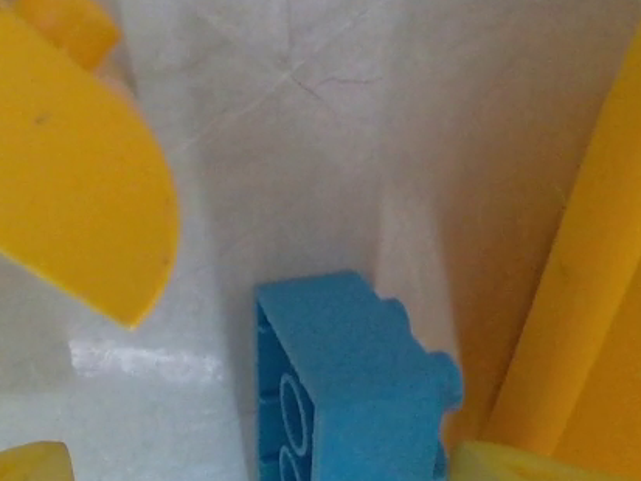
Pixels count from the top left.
Input: What's the camera's distance to the table near x=280, y=55? Reply in plain English.
Output: Roughly 89 millimetres.
Input: Is the separation between pixel x=236, y=297 and the camera under 300 millimetres?
Output: Yes.
Input: Pick the farther one: the blue brick near x=349, y=444 or pixel x=404, y=183. Reply in plain English.
Output: My answer is pixel x=404, y=183.
Input: Which is the far one, pixel x=412, y=424 or pixel x=244, y=419? Reply in plain English.
Output: My answer is pixel x=244, y=419.
Input: Distance, the blue brick near x=349, y=444 to the table near x=280, y=55? Reply in plain English.
Output: 56 millimetres or so.
